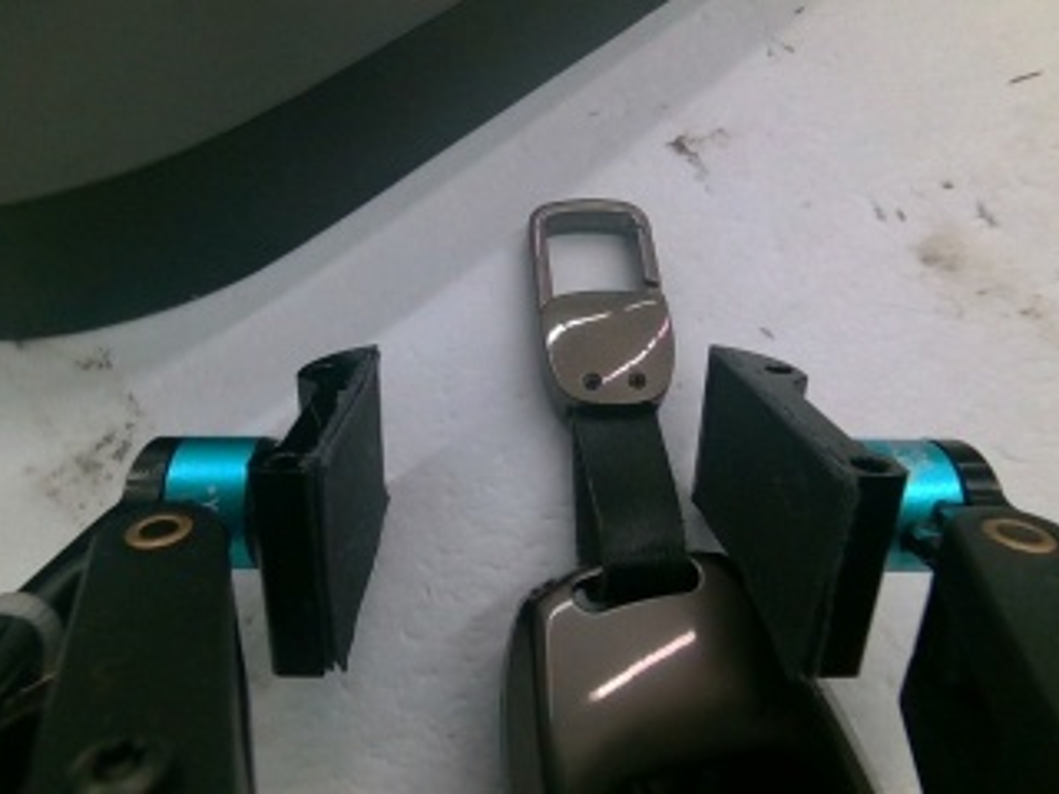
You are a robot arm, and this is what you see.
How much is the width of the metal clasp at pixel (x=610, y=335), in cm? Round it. 2
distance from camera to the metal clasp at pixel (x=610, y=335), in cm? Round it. 11
